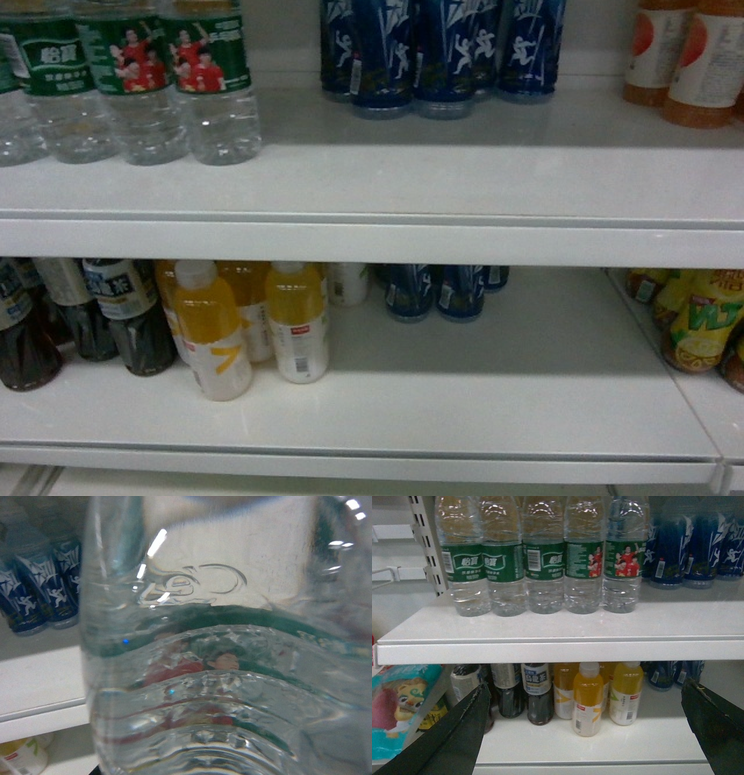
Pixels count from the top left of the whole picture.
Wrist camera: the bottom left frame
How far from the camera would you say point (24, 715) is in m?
0.30

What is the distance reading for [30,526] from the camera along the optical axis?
39.7 cm

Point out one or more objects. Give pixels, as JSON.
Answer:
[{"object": "clear ribbed water", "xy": [220, 671]}]

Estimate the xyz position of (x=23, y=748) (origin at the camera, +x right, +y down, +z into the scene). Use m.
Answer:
(-0.351, 0.227, 0.490)

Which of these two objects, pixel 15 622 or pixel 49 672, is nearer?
pixel 49 672

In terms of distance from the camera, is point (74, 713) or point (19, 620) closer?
point (74, 713)

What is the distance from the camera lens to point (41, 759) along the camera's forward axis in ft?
1.76

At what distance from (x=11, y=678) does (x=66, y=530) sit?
283 millimetres

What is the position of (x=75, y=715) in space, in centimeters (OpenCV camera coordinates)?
(-15.1, 9.9, 30.7)

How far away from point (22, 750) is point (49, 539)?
0.43m

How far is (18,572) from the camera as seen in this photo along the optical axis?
0.41 m

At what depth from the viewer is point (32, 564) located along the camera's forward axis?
1.310 feet

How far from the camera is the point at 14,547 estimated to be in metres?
0.39

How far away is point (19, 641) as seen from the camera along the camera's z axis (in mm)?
459

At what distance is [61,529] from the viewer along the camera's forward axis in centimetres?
42.9

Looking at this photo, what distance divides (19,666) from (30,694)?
9.6 cm

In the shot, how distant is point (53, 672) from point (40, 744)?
12.16 inches
